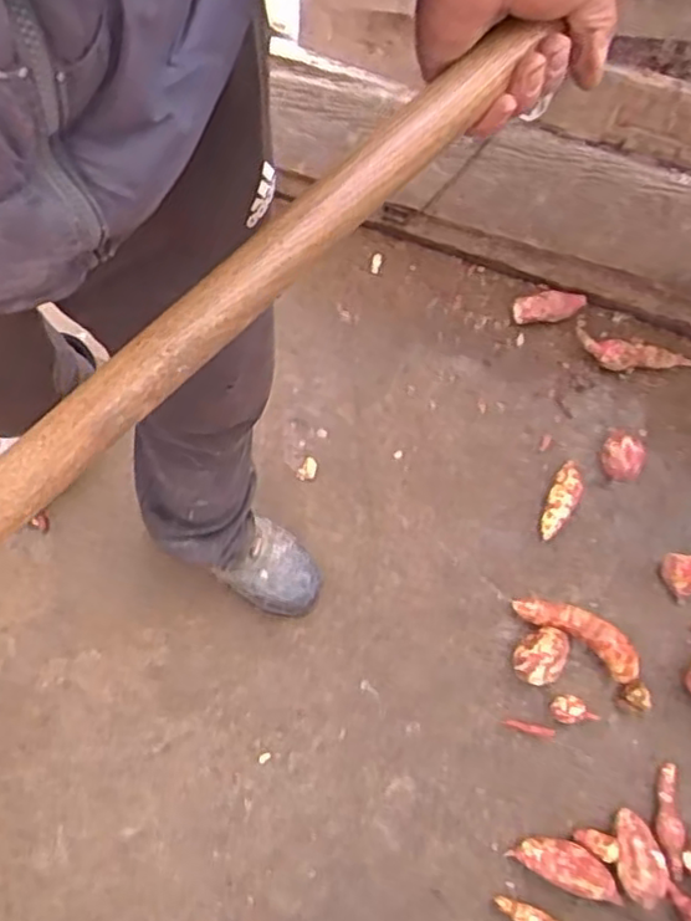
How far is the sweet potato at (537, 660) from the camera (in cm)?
114.8
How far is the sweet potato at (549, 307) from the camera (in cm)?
129.7
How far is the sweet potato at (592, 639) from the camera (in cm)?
115.0
